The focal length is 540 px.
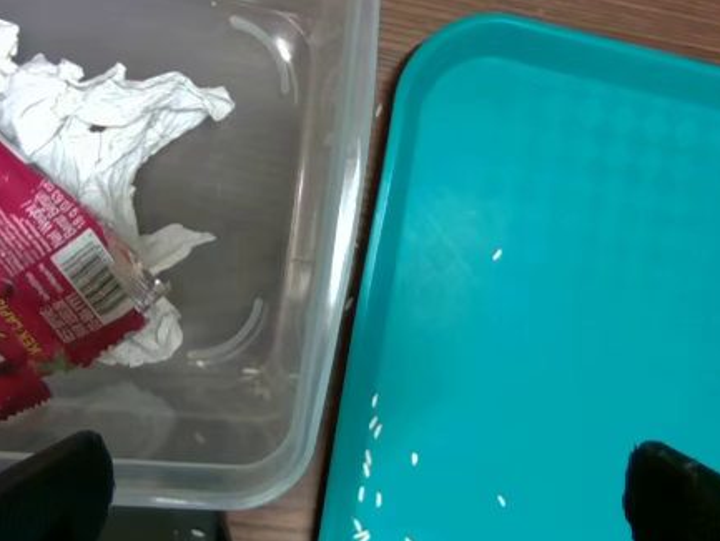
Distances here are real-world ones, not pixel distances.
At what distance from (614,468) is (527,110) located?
182 millimetres

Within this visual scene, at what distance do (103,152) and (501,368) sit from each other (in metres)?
0.19

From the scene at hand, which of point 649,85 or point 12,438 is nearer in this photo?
point 12,438

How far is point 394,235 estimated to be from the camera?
24.7 centimetres

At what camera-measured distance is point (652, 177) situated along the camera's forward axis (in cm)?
26.7

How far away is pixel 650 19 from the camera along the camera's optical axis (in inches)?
10.47

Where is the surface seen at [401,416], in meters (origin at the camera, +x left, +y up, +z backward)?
(-0.019, -0.068, -0.251)

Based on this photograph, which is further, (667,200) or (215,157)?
(667,200)

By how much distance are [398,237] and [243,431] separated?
0.363 feet

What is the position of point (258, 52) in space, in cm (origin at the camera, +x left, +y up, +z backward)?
(4.4, 9.5, -23.6)

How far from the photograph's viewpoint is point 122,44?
228mm

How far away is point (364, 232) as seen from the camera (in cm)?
24.5

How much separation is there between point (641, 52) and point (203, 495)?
0.857 feet

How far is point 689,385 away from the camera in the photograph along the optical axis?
0.27m

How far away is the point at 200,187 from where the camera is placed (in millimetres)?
232

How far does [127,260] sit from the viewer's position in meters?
0.20

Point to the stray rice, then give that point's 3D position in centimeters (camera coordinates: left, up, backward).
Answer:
(414, 460), at (-2.6, -8.9, -25.2)
